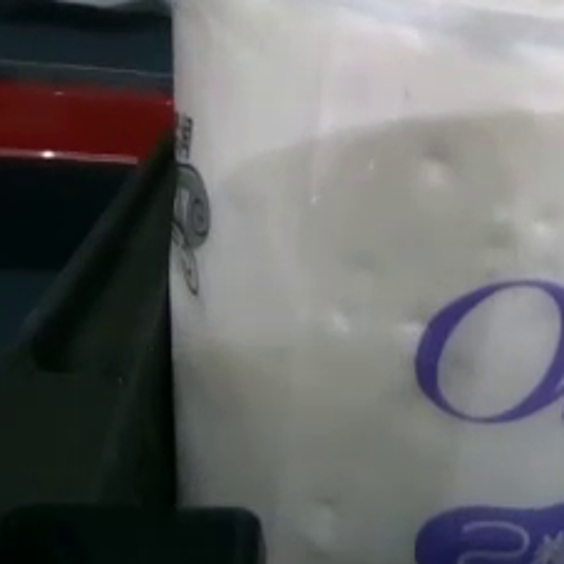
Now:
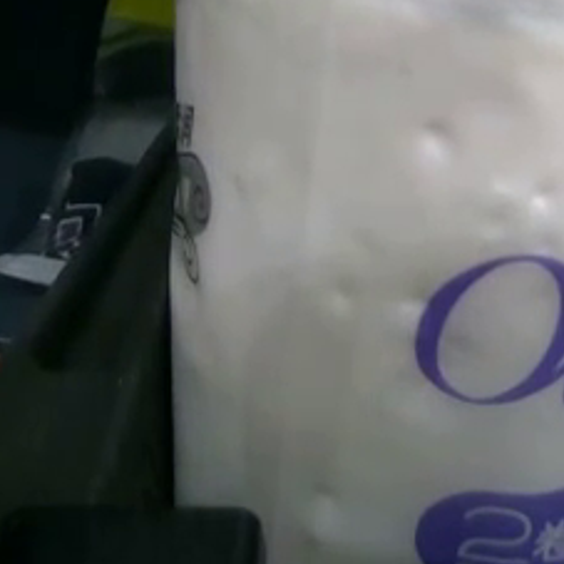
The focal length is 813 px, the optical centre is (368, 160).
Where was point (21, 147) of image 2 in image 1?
out of view
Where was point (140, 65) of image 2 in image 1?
out of view
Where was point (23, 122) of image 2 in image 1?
out of view
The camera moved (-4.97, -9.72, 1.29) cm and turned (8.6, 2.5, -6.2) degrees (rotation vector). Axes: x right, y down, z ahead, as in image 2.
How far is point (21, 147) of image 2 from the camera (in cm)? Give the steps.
Match in image 1: out of view, so can't triangulate
Depth: about 43.6 cm
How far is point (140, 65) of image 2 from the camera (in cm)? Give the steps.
Match in image 1: out of view, so can't triangulate
Depth: about 45.5 cm
